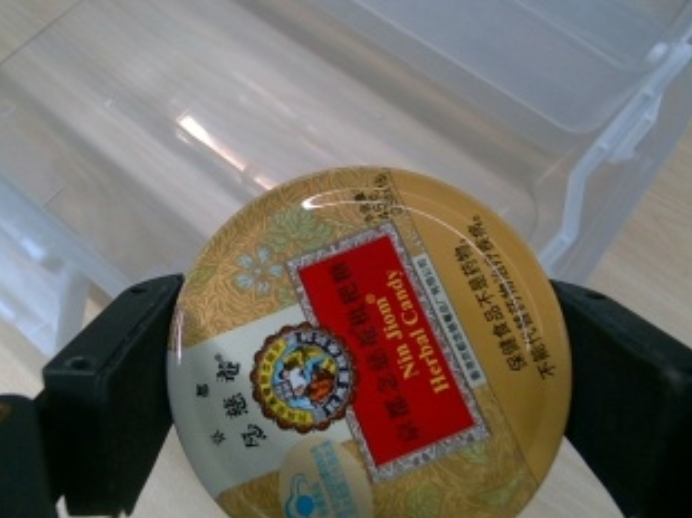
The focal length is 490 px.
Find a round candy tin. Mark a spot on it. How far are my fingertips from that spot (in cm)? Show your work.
Where the fingertips would meet: pixel (347, 296), depth ≈ 11.2 cm
Round candy tin: pixel (371, 358), depth ≈ 7.2 cm
Ahead = object depth − fingertip depth = 7.2 − 11.2 = -4.0 cm
Right of the fingertips ≈ 0.0 cm
Down from the fingertips ≈ 0.7 cm
Straight-line distance = √(ahead² + right² + down²) = √((-4.0)² + 0.0² + 0.7²) = 4.1 cm
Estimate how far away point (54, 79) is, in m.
0.290
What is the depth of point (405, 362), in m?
0.071
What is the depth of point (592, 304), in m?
0.079
